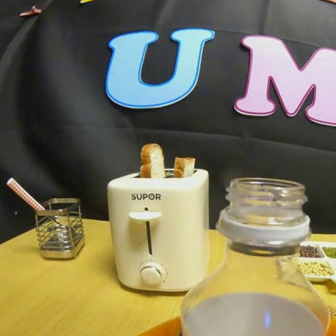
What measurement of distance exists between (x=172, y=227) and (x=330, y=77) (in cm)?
67.3

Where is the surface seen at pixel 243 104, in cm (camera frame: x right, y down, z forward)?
(18.5, -19.7, 62.7)

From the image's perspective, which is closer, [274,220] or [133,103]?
[274,220]

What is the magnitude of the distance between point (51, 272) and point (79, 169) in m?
0.394

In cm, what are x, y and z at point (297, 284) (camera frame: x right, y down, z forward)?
(4.6, 4.9, 7.4)

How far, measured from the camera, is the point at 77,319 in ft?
0.754

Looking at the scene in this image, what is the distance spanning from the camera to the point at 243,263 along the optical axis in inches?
3.10

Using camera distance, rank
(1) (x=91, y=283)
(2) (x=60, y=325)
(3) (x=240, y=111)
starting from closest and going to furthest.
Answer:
(2) (x=60, y=325) → (1) (x=91, y=283) → (3) (x=240, y=111)

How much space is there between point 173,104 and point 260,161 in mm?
291

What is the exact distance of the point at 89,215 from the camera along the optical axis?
70.0 cm

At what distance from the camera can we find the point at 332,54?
58.9 centimetres

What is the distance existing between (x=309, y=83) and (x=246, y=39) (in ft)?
0.791

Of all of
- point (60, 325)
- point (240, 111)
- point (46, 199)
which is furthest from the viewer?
point (46, 199)

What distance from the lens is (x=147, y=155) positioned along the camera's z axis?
37.4 cm

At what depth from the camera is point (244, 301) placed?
73 mm

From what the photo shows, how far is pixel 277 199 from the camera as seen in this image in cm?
7.7

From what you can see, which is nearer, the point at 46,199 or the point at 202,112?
the point at 202,112

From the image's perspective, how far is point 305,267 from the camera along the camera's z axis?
1.011 feet

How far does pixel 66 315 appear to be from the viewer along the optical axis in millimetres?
236

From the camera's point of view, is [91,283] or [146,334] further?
[91,283]

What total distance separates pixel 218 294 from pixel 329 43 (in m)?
0.871

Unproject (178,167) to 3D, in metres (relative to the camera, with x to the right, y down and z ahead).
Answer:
(0.014, -0.001, 0.347)

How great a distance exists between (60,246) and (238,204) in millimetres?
411
